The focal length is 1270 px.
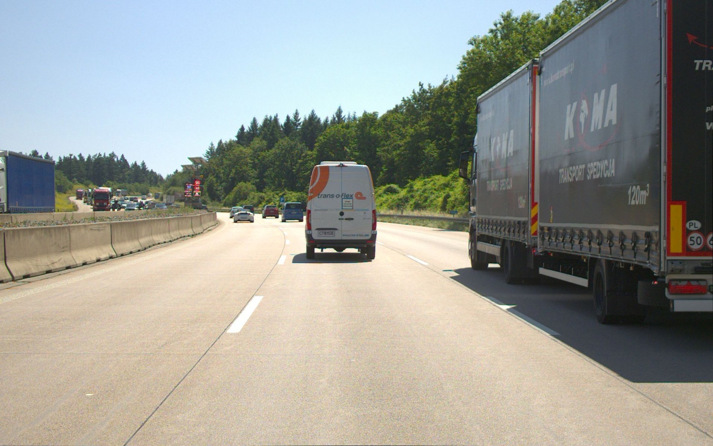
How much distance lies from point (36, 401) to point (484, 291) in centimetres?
1403

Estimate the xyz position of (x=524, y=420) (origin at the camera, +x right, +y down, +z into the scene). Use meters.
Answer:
(1.23, 1.45, 9.22)

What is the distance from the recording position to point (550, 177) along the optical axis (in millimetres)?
20387

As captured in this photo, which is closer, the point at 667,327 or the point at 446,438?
the point at 446,438

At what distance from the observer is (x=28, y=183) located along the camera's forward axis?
207ft

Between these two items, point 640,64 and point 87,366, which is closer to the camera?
point 87,366

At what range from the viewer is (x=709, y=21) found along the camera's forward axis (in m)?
12.0

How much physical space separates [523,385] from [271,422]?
284 cm

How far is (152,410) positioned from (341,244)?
23.6 m

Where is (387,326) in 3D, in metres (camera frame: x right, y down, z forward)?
(0.43, 1.39, 16.51)

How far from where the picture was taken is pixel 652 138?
14086mm

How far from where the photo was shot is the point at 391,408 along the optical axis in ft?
31.9

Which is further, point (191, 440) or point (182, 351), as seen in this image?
point (182, 351)

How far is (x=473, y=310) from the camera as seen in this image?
62.5 ft

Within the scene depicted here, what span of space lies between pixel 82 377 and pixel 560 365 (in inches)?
181

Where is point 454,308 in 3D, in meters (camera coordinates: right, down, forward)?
(1.54, 1.37, 19.51)

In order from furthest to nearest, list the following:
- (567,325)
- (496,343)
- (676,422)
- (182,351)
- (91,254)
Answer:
(91,254), (567,325), (496,343), (182,351), (676,422)

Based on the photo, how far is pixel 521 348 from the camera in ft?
46.0

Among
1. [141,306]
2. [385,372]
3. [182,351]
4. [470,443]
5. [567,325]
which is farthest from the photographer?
[141,306]

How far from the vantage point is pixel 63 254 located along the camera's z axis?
2895cm

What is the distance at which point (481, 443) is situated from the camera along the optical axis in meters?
8.36

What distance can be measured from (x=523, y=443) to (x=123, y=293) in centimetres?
1459

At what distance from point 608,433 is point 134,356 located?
5739mm
